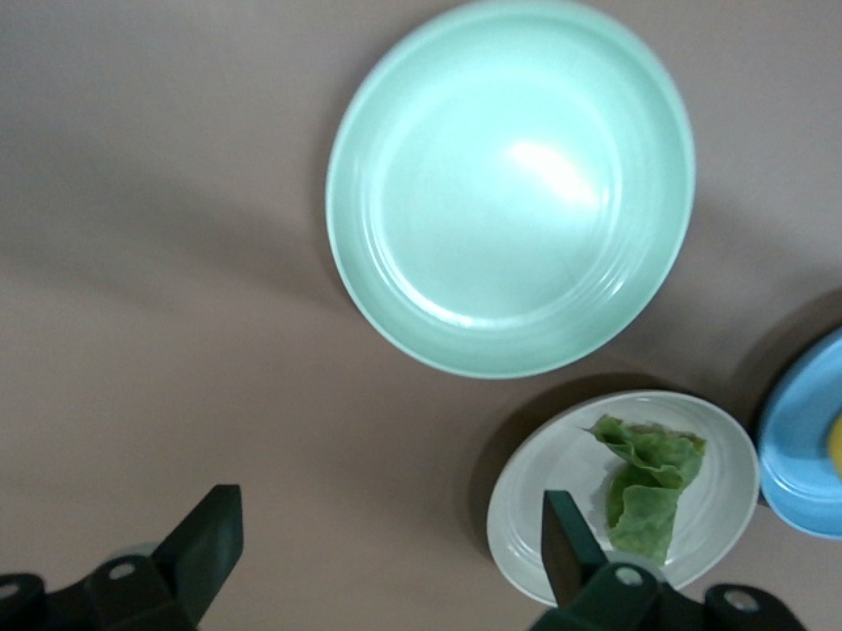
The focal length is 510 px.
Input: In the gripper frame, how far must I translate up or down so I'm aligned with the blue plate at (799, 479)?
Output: down: 0.078 metres
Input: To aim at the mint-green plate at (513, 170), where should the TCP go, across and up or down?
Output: right: 0.060 metres and up: 0.136 metres
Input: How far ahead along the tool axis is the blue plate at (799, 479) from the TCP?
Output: about 0.217 metres
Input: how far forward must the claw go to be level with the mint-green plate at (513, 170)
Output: about 0.134 metres
